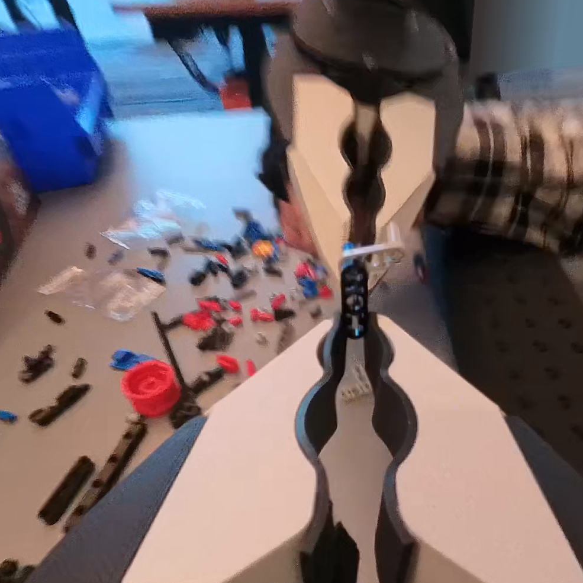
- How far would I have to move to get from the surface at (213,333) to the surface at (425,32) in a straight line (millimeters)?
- ~222 mm.
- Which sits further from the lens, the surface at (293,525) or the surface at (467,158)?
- The surface at (467,158).
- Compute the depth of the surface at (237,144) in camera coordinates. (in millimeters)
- ~621 mm.
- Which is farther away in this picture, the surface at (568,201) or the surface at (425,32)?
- The surface at (568,201).
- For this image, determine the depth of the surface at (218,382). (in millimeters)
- ~322 mm.
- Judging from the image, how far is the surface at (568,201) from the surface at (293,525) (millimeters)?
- ~351 mm.
